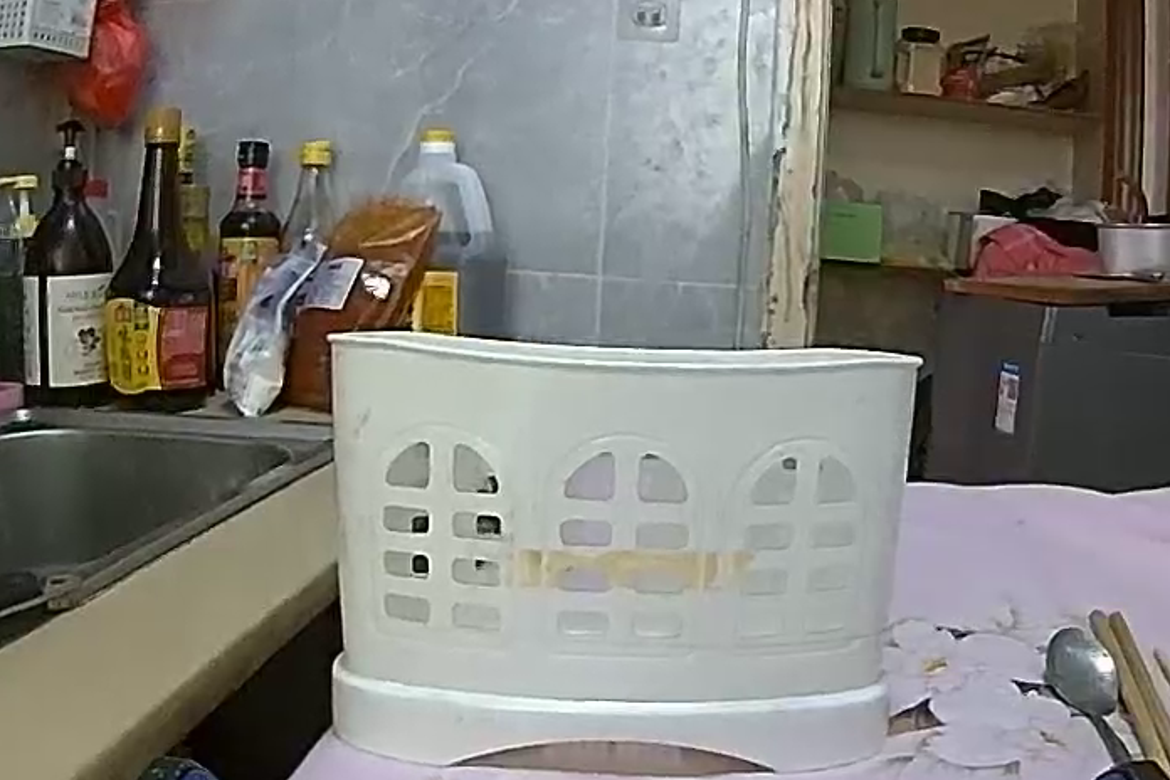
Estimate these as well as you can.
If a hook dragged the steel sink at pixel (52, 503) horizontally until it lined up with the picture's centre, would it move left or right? right
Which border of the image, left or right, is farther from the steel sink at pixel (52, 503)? right
